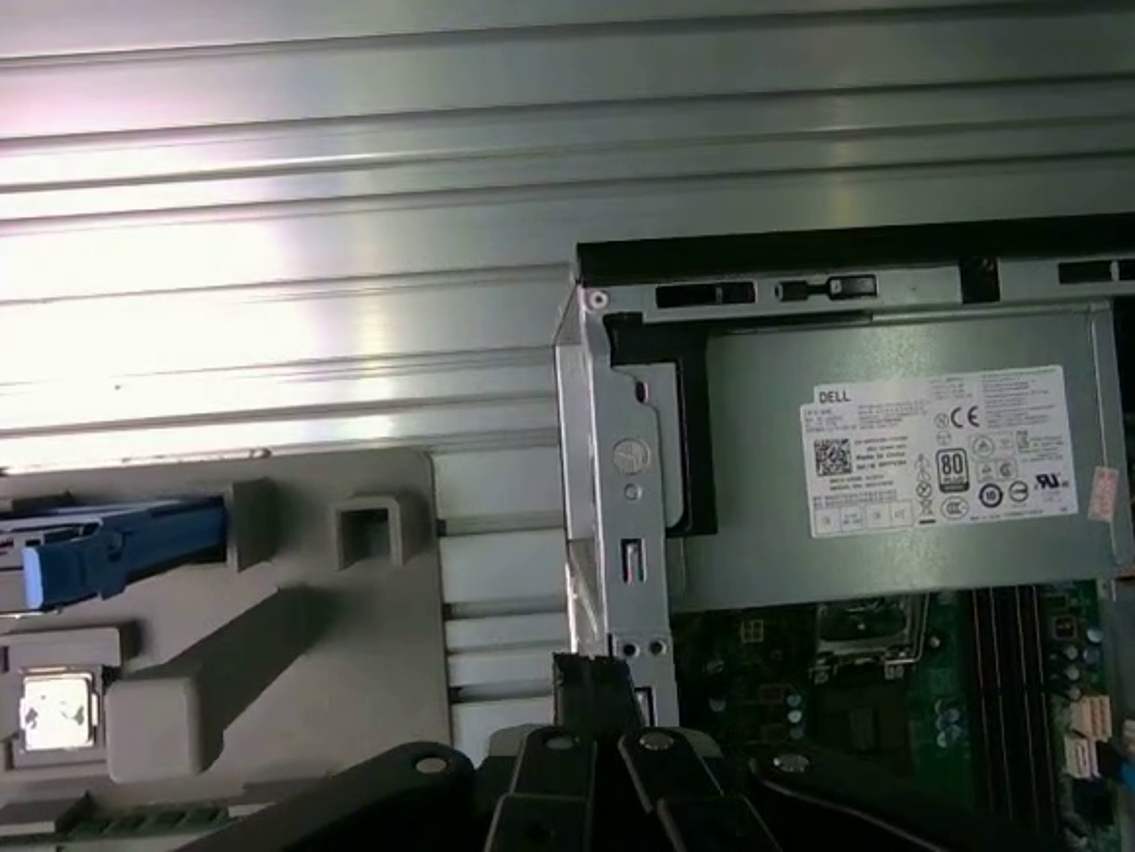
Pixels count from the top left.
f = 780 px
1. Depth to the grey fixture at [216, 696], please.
about 24.0 cm
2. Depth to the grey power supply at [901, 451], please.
about 21.8 cm
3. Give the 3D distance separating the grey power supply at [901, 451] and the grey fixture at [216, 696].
about 21.9 cm
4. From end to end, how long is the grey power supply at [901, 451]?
about 11.7 cm
